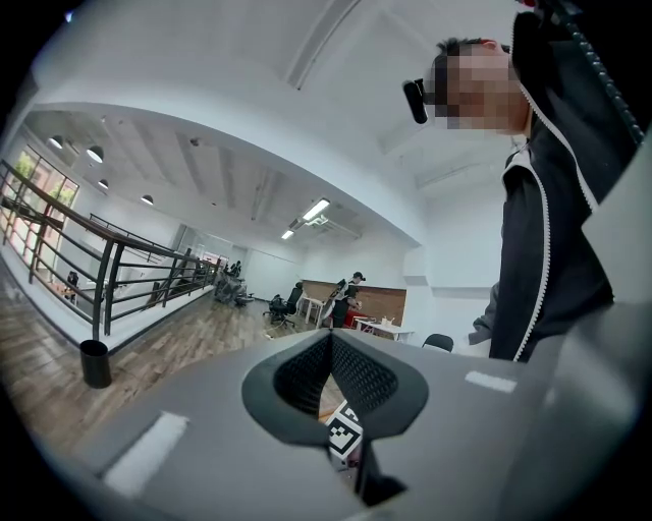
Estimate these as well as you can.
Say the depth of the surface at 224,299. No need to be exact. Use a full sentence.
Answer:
In this image, the depth of the surface at 224,299 is roughly 375 centimeters.
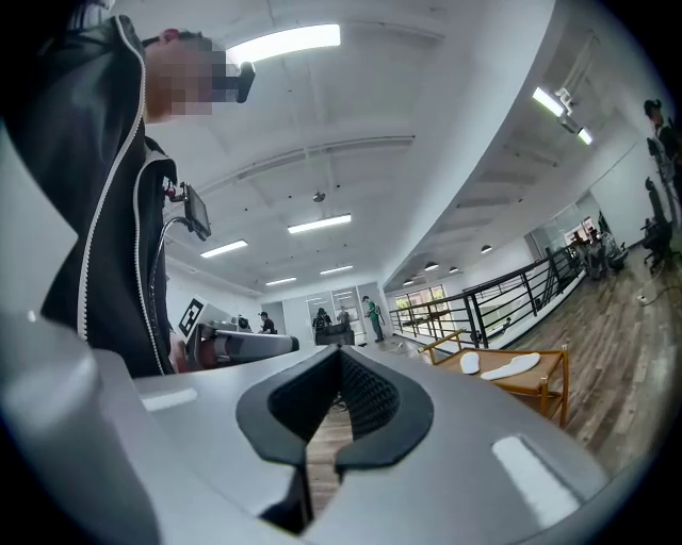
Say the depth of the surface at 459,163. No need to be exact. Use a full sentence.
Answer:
In this image, the depth of the surface at 459,163 is roughly 139 centimeters.
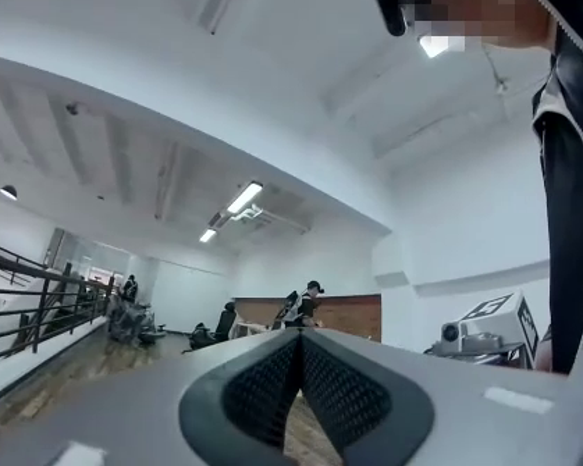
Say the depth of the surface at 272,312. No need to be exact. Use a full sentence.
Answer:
In this image, the depth of the surface at 272,312 is roughly 440 centimeters.
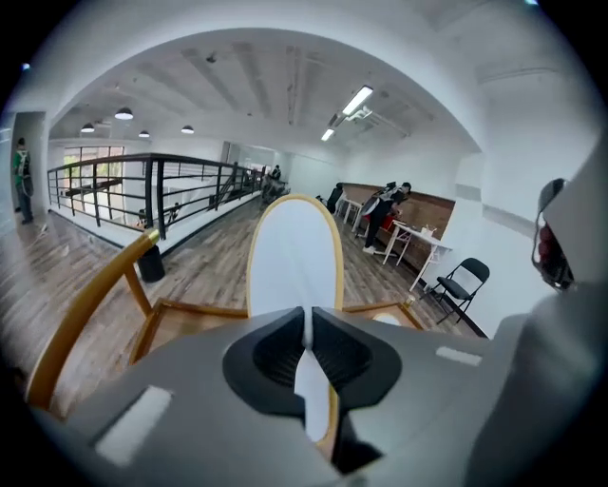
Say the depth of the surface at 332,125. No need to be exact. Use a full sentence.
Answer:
In this image, the depth of the surface at 332,125 is roughly 340 centimeters.
